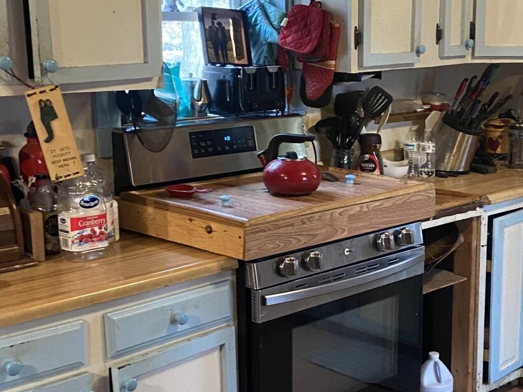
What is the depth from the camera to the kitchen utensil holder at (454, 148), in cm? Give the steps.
Opposite edges: (442, 121), (442, 176)
True size across the view: about 22.9 cm
Apparent size = 176 - 121 = 55 px
Focal length: about 960 px
Depth = focal length * true size / apparent size = 960 * 22.9 / 55 = 399.7 cm
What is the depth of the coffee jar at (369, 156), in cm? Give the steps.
Opposite edges: (369, 132), (369, 173)
True size across the view: about 16.0 cm
Apparent size = 173 - 132 = 41 px
Depth = focal length * true size / apparent size = 960 * 16.0 / 41 = 374.6 cm
